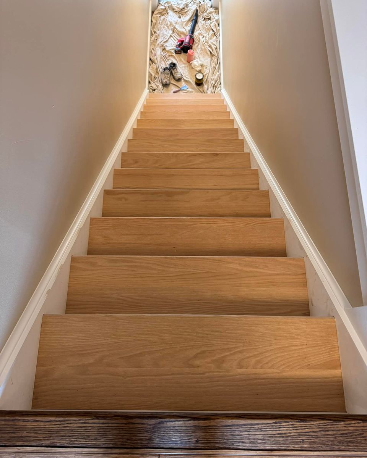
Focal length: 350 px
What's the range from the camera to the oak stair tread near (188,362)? 115.7 cm
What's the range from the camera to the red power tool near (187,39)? 422.7 cm
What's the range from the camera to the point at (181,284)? 139.6 cm
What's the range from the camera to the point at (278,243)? 163.7 cm
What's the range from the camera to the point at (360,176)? 111.6 cm
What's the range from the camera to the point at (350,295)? 118.2 cm
